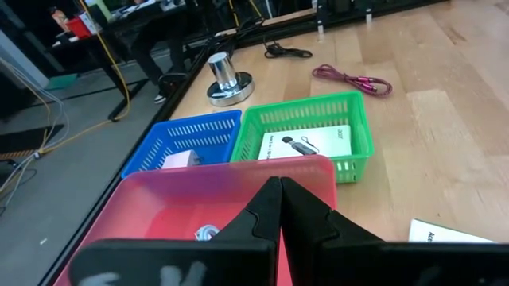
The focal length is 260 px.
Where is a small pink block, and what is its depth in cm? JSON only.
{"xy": [179, 160], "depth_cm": 37.0}
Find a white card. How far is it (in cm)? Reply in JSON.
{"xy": [306, 143], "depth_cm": 33.4}
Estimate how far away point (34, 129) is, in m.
3.444
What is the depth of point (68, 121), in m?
3.274
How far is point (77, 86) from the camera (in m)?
4.274
